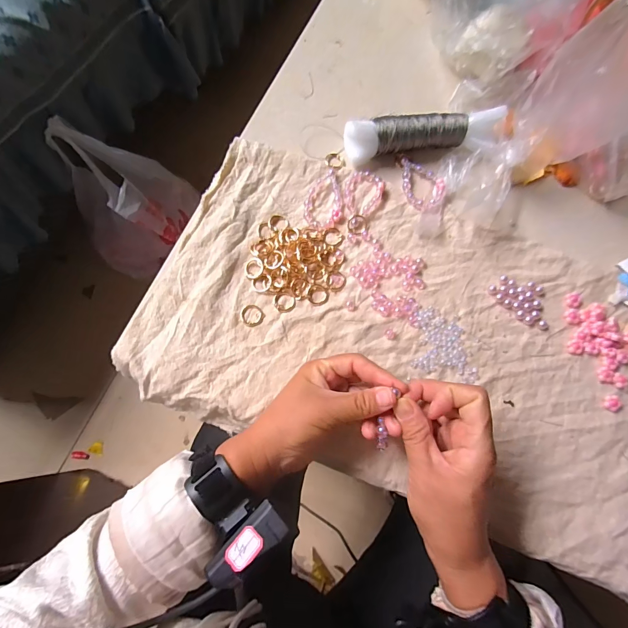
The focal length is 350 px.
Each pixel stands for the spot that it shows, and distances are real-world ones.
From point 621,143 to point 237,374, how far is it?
0.502m

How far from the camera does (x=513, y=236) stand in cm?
40.4

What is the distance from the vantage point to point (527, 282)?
38.6 cm

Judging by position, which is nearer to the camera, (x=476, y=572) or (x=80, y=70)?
(x=476, y=572)

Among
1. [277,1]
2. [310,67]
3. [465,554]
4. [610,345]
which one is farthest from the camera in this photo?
[277,1]

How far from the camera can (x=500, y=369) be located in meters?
0.364

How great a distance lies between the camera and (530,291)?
38.0cm

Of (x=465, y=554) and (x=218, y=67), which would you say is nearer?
(x=465, y=554)

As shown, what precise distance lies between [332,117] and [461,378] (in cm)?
34.5

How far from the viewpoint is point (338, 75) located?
1.491 feet

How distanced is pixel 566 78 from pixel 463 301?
21.9cm

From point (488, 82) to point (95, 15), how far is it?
732 mm

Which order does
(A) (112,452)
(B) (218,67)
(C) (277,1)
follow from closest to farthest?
(A) (112,452), (B) (218,67), (C) (277,1)

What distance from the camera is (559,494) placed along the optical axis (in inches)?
13.26

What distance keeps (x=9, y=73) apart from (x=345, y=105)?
593mm

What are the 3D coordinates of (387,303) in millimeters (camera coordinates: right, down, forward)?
(78, -11, 377)

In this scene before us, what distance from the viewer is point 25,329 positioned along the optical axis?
0.875 m

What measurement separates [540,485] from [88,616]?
1.255ft

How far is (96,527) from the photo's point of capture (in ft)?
0.899

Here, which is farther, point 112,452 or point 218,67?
point 218,67

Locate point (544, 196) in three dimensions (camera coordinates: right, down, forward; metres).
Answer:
(0.274, -0.140, 0.422)

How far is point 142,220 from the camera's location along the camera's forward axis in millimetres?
802

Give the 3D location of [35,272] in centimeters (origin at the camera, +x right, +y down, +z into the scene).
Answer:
(-66.0, -9.8, 84.0)
